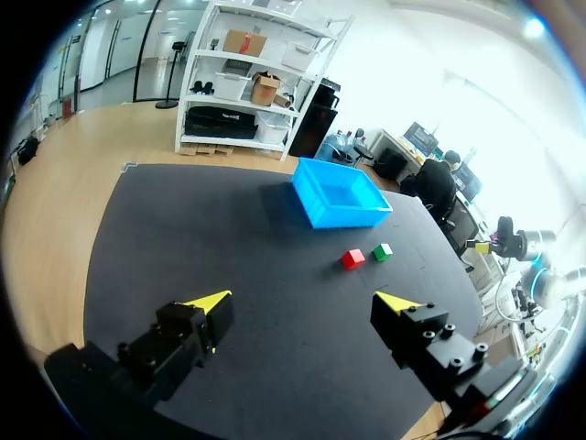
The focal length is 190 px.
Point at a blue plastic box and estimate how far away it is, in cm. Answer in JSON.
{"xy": [348, 219], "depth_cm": 42.7}
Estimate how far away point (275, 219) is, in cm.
38.1
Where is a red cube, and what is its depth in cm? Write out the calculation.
Pixel: (352, 259)
Edges: (342, 264), (363, 253)
Apparent span = sqrt((363 - 342)**2 + (264 - 253)**2) = 24 px
Actual span ~ 4.6 cm
Depth = focal length * actual span / apparent span = 190 * 4.6 / 24 = 36.4 cm
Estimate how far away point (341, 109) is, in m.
2.072
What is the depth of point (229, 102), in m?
1.268
